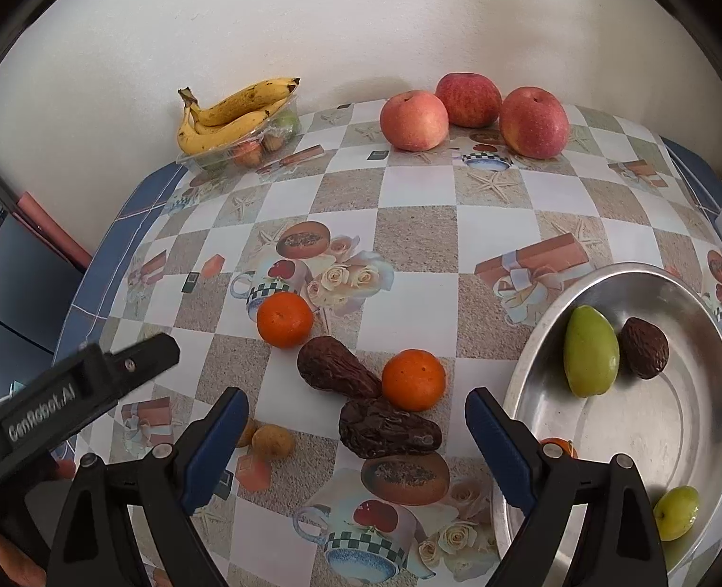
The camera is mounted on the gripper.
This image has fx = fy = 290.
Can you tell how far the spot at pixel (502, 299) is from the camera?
179 millimeters.
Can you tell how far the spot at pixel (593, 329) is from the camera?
121 millimeters.
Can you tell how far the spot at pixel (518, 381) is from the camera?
124 millimeters.
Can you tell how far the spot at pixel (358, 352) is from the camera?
190 millimeters.
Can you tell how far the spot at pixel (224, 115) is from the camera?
323 millimeters.
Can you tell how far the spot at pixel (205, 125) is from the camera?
347 millimeters.
